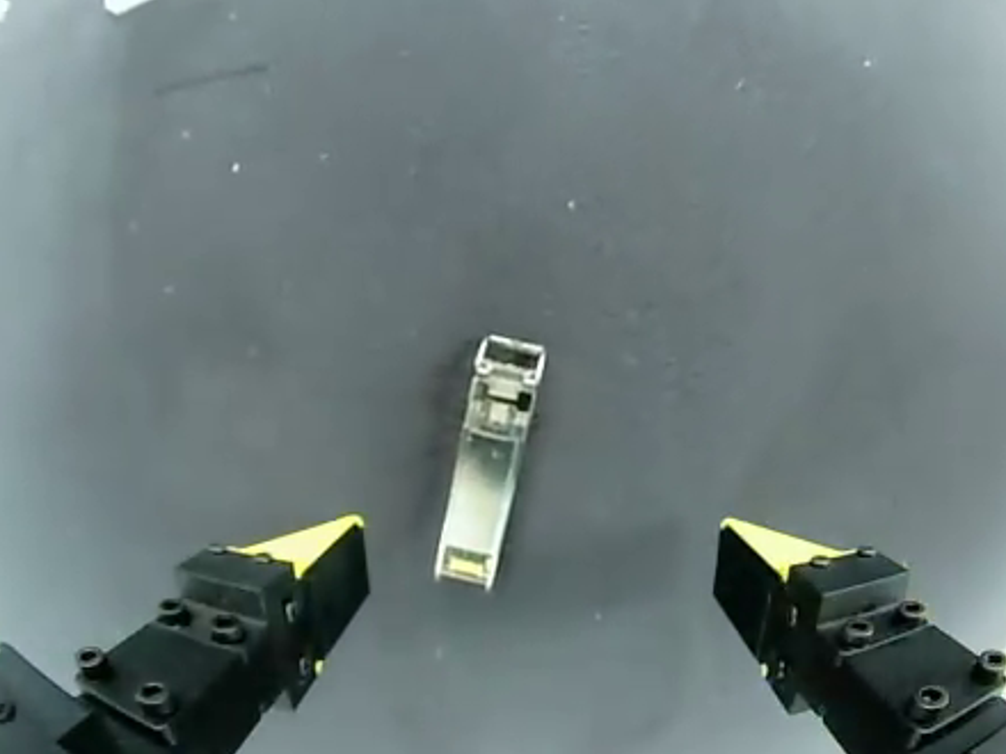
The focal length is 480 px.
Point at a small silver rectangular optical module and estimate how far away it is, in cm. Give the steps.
Pixel: (506, 366)
Edges: (457, 455), (520, 467)
Apparent size = √((520 − 457)² + (467 − 455)²) = 64 px
Real size ≈ 1.4 cm
Depth = focal length × real size ÷ apparent size = 480 × 1.4 ÷ 64 = 10.5 cm
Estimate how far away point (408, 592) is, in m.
0.109
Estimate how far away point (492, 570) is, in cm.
10.5
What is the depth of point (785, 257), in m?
0.105
